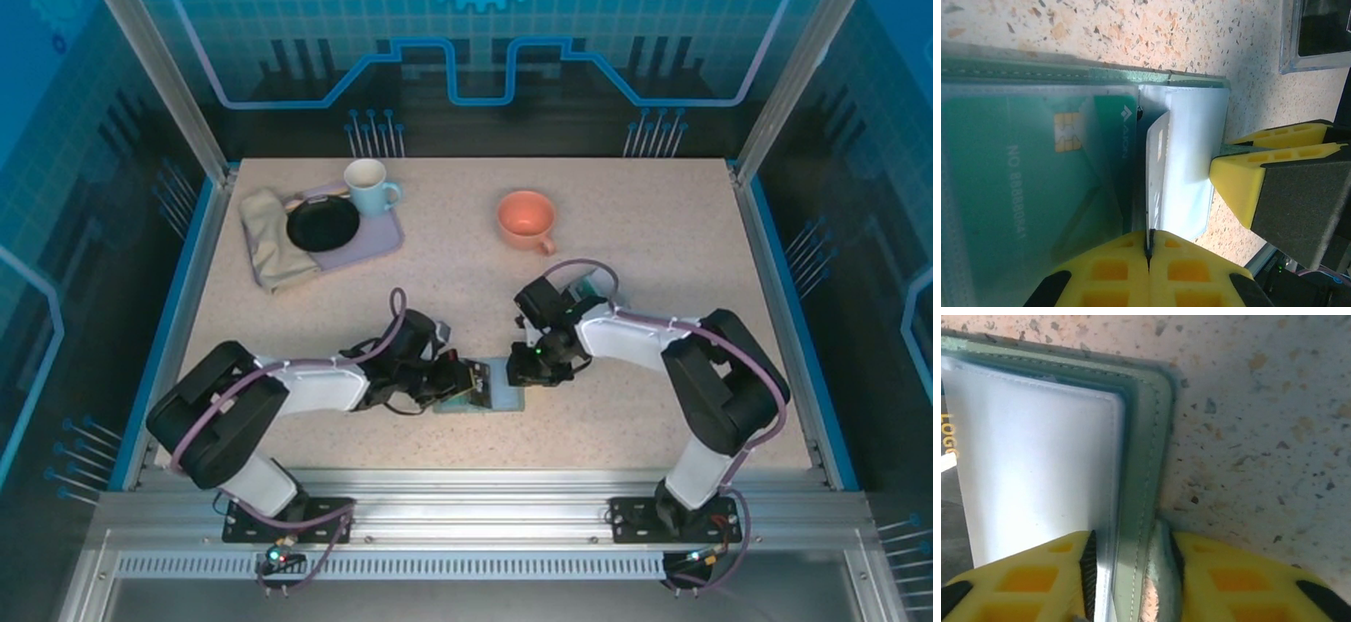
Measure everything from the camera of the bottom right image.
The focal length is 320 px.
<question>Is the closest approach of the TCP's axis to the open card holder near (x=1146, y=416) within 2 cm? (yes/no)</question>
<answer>no</answer>
